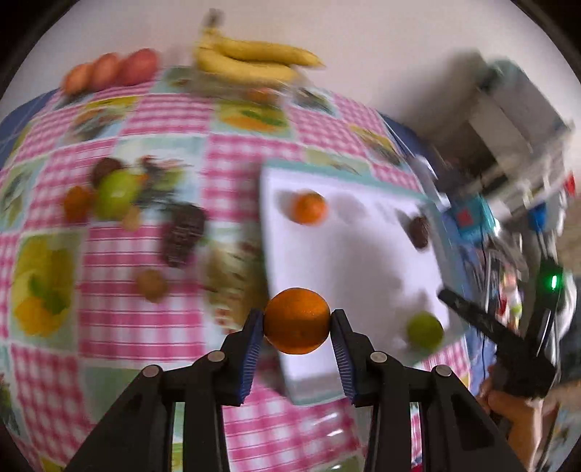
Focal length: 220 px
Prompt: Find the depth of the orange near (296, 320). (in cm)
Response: Somewhere near 10.8 cm.

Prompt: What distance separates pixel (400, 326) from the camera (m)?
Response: I'd estimate 0.239 m.

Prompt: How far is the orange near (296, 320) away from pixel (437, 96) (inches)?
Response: ~27.8 in

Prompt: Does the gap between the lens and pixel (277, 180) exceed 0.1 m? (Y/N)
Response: Y

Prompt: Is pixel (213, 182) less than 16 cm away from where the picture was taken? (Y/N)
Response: N

